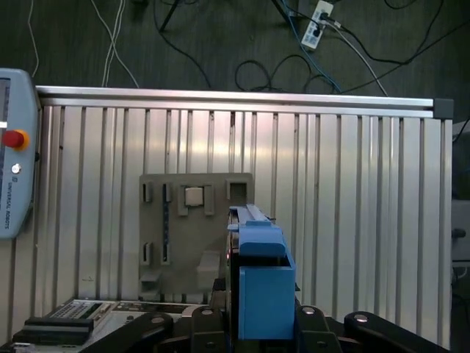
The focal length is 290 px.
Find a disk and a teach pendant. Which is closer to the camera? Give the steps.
Disk: at (261, 283), depth ≈ 10.9 cm
Teach pendant: at (15, 161), depth ≈ 50.0 cm
Comparison: 10.9 < 50.0
Answer: disk
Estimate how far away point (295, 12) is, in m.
1.36
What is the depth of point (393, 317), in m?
0.54
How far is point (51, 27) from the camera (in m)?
1.41
